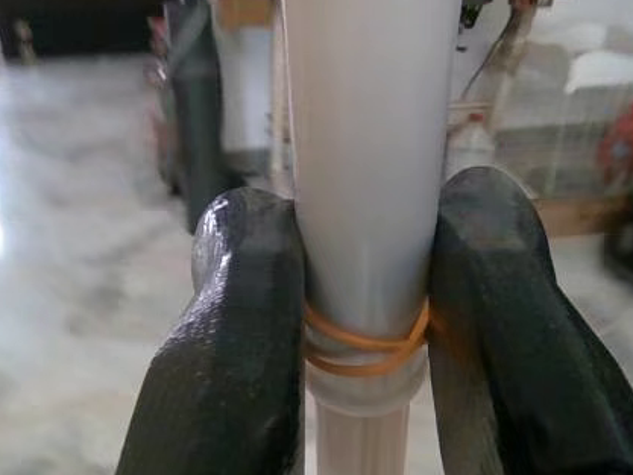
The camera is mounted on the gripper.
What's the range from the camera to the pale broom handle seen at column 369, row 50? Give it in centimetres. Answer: Approx. 6.7 centimetres
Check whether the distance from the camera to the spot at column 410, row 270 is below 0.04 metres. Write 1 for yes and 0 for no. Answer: 0
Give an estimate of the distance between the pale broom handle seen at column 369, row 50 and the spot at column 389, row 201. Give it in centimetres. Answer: Approx. 2.0 centimetres
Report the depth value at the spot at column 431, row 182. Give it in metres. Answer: Approx. 0.081 metres
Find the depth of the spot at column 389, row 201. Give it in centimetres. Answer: Approx. 7.9 centimetres
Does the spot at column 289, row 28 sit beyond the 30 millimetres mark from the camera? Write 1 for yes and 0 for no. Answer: 1
